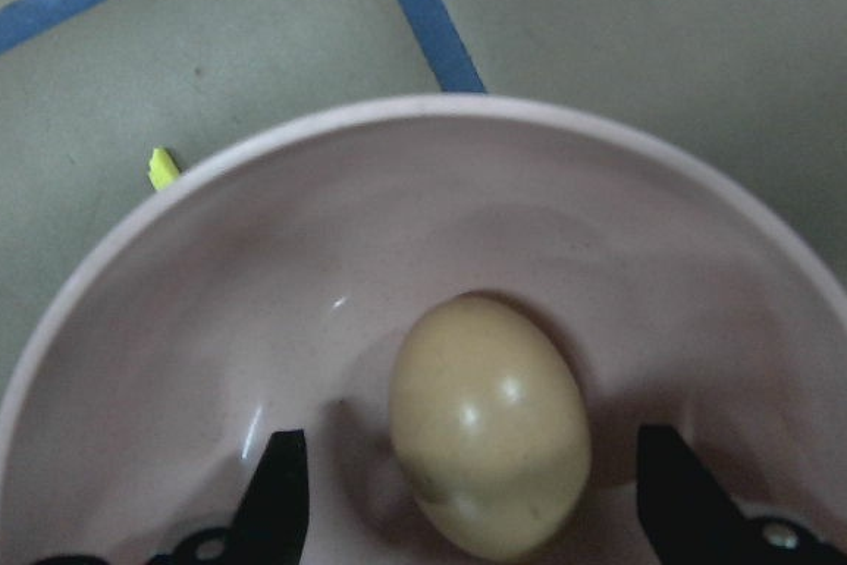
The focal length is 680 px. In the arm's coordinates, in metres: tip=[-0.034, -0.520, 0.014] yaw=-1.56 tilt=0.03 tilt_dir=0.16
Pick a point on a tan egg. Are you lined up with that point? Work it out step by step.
Tan egg: pixel (489, 440)
Spot straight below the gripper: (469, 458)
Gap right in the image ~ 0.003 m
Gap up in the image ~ 0.012 m
Image right, in the arm's axes = (cos(yaw), sin(yaw)) = (cos(-1.56), sin(-1.56)) = (0.011, -1.000)
Image up, in the arm's axes = (-sin(yaw), cos(yaw)) = (1.000, 0.011)
Move = gap right * image right + gap up * image up = 0.003 * (0.011, -1.000) + 0.012 * (1.000, 0.011) = (0.012, -0.003) m
Goal = tip + move = (-0.034, -0.520) + (0.012, -0.003) = (-0.022, -0.523) m
Distance to move = sqrt(0.012**2 + (-0.003)**2) = 0.012 m
Lined up (within 0.02 m)? 0.012 < 0.02, so yes
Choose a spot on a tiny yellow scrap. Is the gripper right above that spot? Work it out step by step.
Tiny yellow scrap: pixel (160, 168)
Spot straight below the gripper: (469, 458)
Gap right in the image ~ -0.076 m
Gap up in the image ~ 0.070 m
Image right, in the arm's axes = (cos(yaw), sin(yaw)) = (cos(-1.56), sin(-1.56)) = (0.011, -1.000)
Image up, in the arm's axes = (-sin(yaw), cos(yaw)) = (1.000, 0.011)
Move = gap right * image right + gap up * image up = -0.076 * (0.011, -1.000) + 0.070 * (1.000, 0.011) = (0.069, 0.077) m
Goal = tip + move = (-0.034, -0.520) + (0.069, 0.077) = (0.035, -0.443) m
Distance to move = sqrt(0.069**2 + 0.077**2) = 0.103 m
Lined up (within 0.02 m)? 0.103 >= 0.02, so no
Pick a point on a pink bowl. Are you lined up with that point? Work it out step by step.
Pink bowl: pixel (385, 242)
Spot straight below the gripper: (469, 458)
Gap right in the image ~ -0.019 m
Gap up in the image ~ 0.051 m
Image right, in the arm's axes = (cos(yaw), sin(yaw)) = (cos(-1.56), sin(-1.56)) = (0.011, -1.000)
Image up, in the arm's axes = (-sin(yaw), cos(yaw)) = (1.000, 0.011)
Move = gap right * image right + gap up * image up = -0.019 * (0.011, -1.000) + 0.051 * (1.000, 0.011) = (0.051, 0.020) m
Goal = tip + move = (-0.034, -0.520) + (0.051, 0.020) = (0.017, -0.500) m
Distance to move = sqrt(0.051**2 + 0.020**2) = 0.055 m
Lined up (within 0.02 m)? 0.055 >= 0.02, so no
